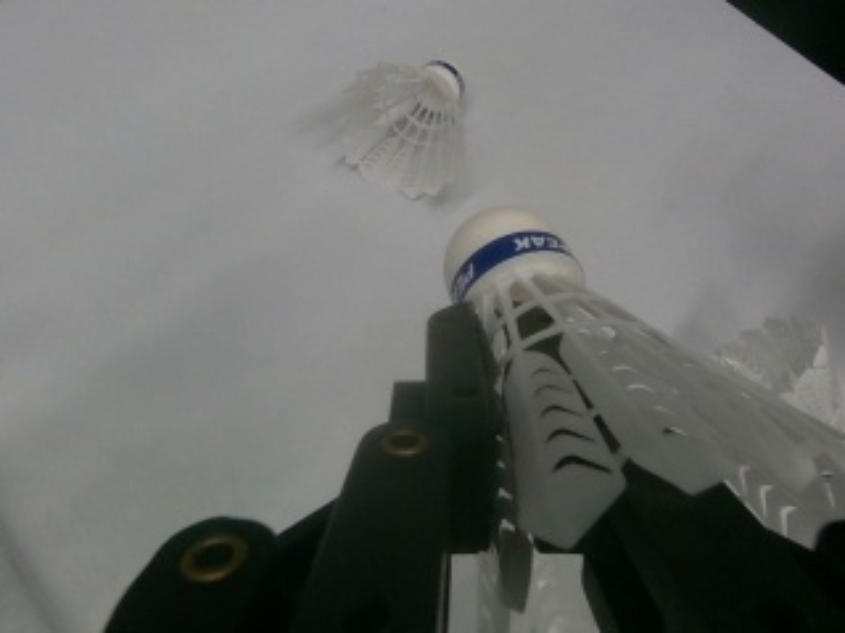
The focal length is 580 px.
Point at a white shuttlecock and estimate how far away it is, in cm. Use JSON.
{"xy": [402, 133], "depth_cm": 29.8}
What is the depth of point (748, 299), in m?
0.299
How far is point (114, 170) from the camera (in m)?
0.262
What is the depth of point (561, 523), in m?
0.069
